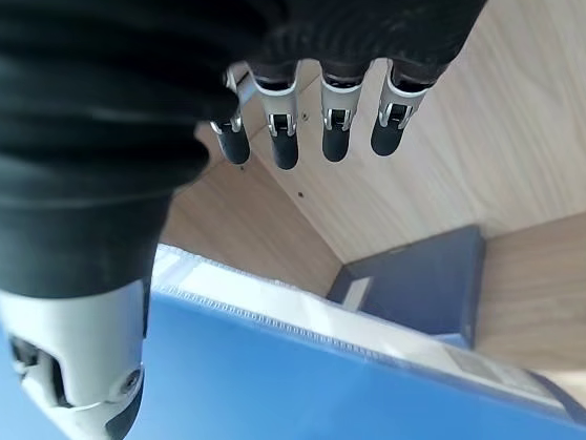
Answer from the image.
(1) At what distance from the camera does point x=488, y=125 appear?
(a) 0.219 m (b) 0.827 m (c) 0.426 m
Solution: (c)
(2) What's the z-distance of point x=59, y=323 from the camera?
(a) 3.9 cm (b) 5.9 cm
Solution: (b)
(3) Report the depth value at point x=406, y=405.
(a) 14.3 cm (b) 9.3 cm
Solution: (a)
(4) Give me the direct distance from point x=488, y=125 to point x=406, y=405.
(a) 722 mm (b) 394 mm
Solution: (b)
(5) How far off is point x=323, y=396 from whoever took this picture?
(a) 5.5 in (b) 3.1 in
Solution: (a)
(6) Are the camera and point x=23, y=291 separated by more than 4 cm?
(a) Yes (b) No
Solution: (a)
